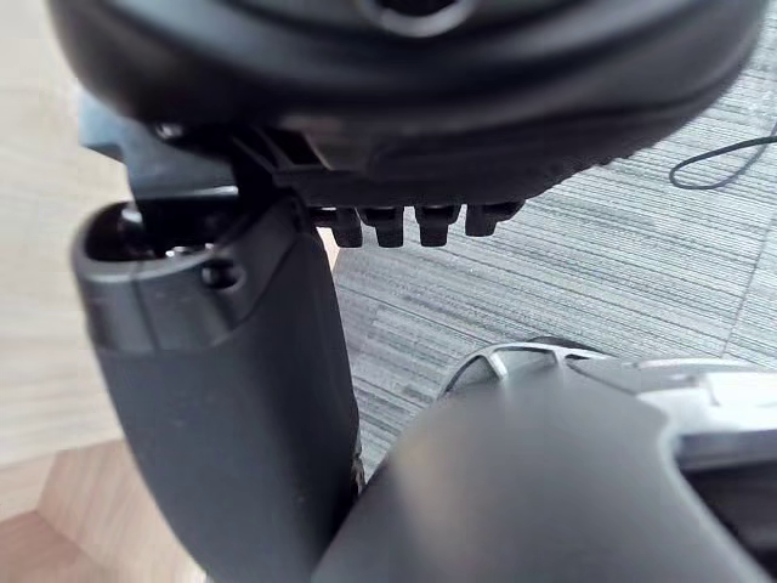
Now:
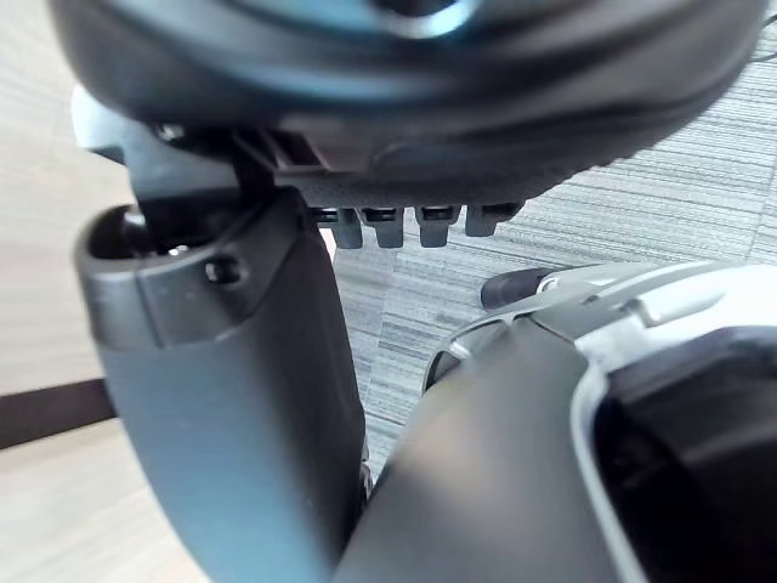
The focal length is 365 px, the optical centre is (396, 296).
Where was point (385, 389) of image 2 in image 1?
hidden
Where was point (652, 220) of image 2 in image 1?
[620, 330]
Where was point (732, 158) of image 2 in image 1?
[703, 282]
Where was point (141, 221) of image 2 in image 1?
on the gripper
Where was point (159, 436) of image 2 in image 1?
moved
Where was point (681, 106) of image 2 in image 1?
on the gripper
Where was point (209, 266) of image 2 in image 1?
on the gripper
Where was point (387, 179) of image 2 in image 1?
on the gripper
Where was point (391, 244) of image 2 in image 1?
on the gripper
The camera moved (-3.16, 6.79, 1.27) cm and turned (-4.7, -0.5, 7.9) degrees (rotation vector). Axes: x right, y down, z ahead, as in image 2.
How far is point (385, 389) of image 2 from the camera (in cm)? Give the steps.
Same point in image 1: hidden, so can't triangulate
Depth by eye: about 63.2 cm
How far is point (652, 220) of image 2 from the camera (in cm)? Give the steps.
Same point in image 1: (620, 330)
Lens distortion: small
Without the rotation = (620, 330) rotated by (4.7, 0.5, -7.9) degrees = (625, 269)
Shift in y = 269 - 220 = 49 px
Pixels from centre = 269 - 296 = -27 px
Depth = (focal length * move down - pixels from centre * move ahead) / shift = (365 * 6.79 - (-27) * 1.27) / 49 = (2478.35 - (-34.29)) / 49 = 2512.64 / 49 = 51.3 cm
